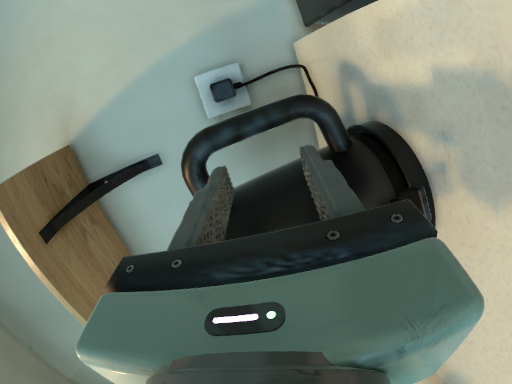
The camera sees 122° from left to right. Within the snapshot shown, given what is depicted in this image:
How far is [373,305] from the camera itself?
0.04 m

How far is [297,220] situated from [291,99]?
103 millimetres

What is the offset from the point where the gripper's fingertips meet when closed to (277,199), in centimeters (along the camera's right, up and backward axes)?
(1.1, -2.3, -2.2)

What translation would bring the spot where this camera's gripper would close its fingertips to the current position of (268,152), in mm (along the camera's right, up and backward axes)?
(17, 61, -288)

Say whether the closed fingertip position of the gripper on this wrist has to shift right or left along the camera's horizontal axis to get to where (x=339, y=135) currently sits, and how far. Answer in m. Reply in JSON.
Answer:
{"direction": "right", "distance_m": 0.070}

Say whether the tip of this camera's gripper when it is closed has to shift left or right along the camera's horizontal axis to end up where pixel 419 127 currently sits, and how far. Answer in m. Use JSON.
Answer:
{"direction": "right", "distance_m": 0.128}

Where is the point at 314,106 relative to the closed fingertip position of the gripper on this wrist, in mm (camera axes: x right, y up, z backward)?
(43, 58, -12)

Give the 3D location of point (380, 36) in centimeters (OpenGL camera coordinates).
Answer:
(10.9, 13.6, -16.1)

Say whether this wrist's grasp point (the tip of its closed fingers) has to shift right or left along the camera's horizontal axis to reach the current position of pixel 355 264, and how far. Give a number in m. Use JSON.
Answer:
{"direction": "right", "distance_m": 0.017}

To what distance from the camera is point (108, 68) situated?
359mm

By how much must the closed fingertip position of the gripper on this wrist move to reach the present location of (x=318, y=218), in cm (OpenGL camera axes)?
(4.4, -3.9, -0.7)

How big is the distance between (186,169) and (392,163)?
185 millimetres

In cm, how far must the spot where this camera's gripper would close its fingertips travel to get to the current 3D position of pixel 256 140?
28.7

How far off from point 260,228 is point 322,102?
0.404 ft

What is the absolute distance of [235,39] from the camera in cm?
37.3

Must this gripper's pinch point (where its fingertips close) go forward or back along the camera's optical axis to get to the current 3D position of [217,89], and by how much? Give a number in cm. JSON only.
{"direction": "forward", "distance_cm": 19.4}

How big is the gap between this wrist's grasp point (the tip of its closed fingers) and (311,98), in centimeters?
7.8

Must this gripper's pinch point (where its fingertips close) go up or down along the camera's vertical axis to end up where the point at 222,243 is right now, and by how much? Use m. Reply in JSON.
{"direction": "down", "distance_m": 0.034}

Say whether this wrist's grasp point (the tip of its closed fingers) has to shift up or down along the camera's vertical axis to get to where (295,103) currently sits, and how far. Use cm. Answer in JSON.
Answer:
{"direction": "up", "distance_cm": 5.9}

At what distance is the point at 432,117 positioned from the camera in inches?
5.63
